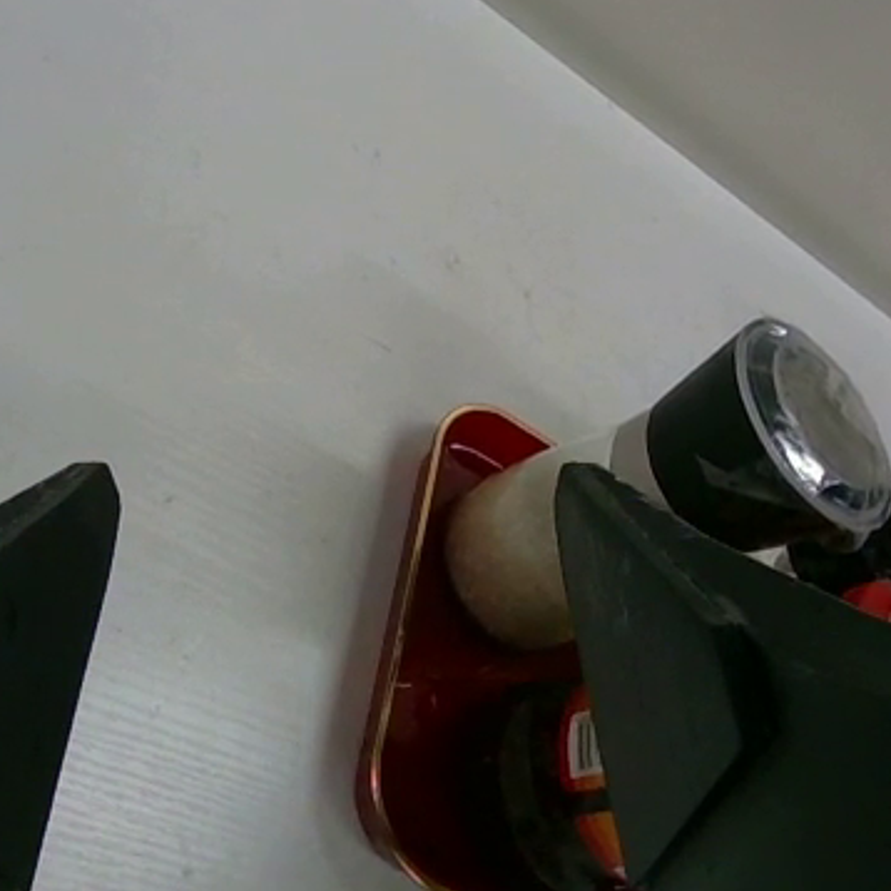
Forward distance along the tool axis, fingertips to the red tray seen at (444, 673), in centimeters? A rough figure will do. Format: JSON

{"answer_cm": 4}

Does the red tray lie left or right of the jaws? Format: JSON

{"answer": "right"}

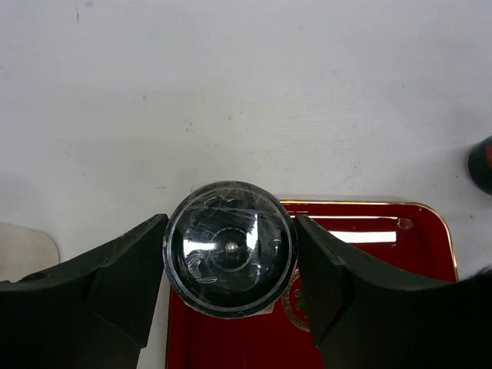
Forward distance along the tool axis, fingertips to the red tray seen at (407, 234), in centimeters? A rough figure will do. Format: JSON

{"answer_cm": 6}

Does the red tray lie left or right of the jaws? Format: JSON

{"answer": "right"}

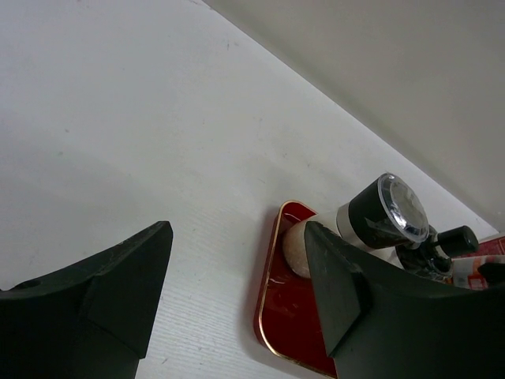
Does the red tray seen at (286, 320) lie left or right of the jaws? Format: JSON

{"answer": "right"}

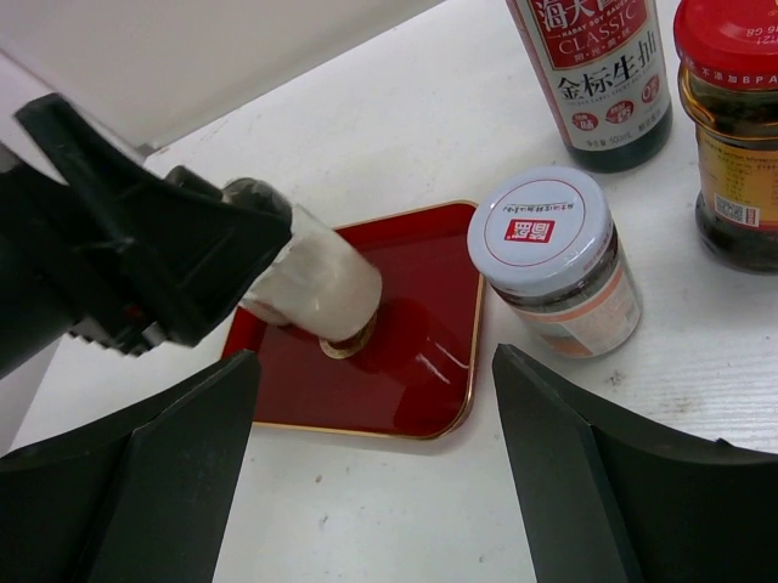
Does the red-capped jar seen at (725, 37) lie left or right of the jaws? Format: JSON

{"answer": "right"}

